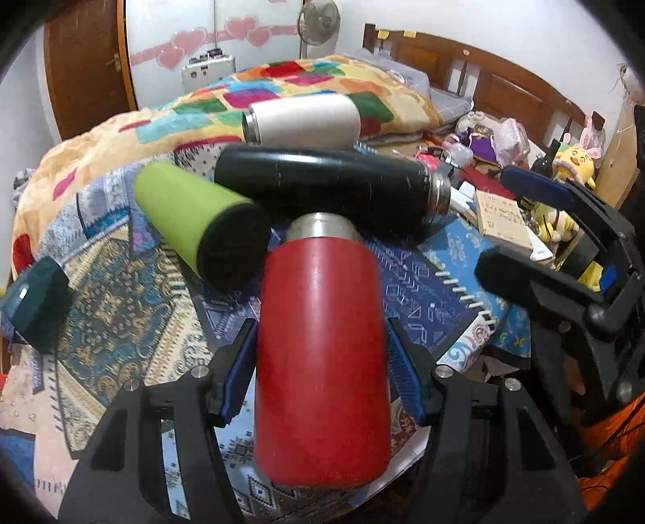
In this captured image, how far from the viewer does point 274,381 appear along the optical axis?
8.7 centimetres

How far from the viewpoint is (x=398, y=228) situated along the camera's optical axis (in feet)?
0.704

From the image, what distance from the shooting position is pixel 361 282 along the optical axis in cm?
10.8

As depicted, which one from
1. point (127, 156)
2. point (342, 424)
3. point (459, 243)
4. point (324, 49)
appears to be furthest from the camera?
point (324, 49)

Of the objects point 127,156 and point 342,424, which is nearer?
point 342,424

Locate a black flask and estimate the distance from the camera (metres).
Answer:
[326,185], 0.190 metres

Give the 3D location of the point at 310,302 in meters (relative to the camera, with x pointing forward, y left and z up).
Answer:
(0.099, 0.005, -0.017)

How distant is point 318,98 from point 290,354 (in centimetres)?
28.6

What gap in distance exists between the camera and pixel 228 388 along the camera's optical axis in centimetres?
7.0

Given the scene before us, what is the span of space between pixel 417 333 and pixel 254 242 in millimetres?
130

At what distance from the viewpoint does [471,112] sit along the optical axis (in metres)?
0.797

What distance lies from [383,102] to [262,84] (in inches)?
16.85

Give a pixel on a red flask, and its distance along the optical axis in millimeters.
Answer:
[323, 334], 92 millimeters

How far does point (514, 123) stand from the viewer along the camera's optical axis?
58.3cm

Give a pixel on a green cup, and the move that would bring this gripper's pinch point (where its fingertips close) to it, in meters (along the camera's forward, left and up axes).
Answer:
[197, 225], offset (0.004, 0.075, 0.055)

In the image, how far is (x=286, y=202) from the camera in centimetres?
20.5

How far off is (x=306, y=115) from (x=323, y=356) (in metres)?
0.255

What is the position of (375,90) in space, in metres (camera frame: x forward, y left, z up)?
(0.733, -0.187, 0.614)

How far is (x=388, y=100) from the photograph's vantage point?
28.71 inches

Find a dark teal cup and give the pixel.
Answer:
[34, 302]

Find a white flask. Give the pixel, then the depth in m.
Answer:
[306,119], 0.246 m

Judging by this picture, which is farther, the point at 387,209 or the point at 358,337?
the point at 387,209
